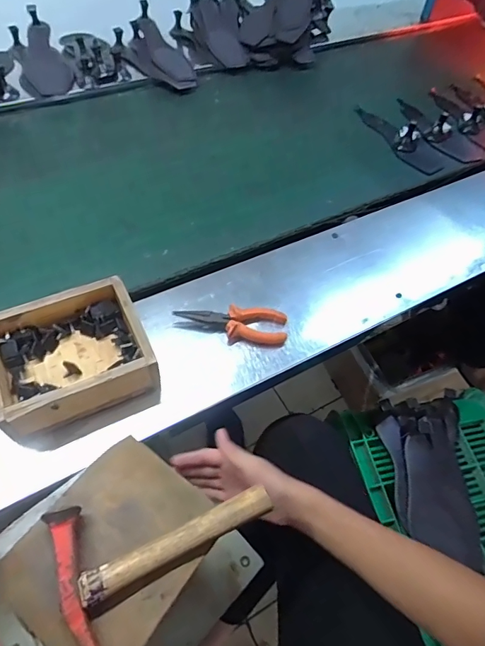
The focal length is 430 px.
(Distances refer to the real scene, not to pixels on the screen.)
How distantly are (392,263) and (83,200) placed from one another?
54.5 cm

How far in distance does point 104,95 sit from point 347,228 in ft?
2.109

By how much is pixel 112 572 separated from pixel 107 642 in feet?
0.189

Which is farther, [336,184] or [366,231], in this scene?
[336,184]

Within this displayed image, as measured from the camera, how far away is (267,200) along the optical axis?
0.771 m

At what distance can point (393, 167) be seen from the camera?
2.957ft

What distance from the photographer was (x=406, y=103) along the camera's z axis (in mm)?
1039

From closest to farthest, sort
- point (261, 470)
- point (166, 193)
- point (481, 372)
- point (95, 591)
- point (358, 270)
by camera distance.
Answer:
point (95, 591) → point (261, 470) → point (358, 270) → point (166, 193) → point (481, 372)

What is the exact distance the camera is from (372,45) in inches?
52.60

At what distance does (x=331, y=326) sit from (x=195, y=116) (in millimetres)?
611

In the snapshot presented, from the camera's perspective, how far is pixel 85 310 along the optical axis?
0.575 meters

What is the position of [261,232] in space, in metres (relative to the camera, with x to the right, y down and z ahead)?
(0.032, -0.157, 0.747)

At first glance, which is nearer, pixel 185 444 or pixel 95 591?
pixel 95 591

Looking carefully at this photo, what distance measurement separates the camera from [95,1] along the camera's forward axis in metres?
1.576

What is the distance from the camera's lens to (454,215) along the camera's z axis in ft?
2.654

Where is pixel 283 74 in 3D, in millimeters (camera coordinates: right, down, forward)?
(102, -625, 1090)

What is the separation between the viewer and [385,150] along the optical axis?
0.927 m

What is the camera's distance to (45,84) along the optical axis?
91.5cm

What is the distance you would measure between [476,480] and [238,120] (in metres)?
0.869

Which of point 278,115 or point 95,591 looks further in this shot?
point 278,115

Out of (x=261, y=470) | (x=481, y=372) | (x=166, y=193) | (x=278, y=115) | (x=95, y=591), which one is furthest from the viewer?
(x=481, y=372)

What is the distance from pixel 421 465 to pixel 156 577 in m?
0.505

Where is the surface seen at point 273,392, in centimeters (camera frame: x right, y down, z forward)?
(10.8, 24.0, 149.1)
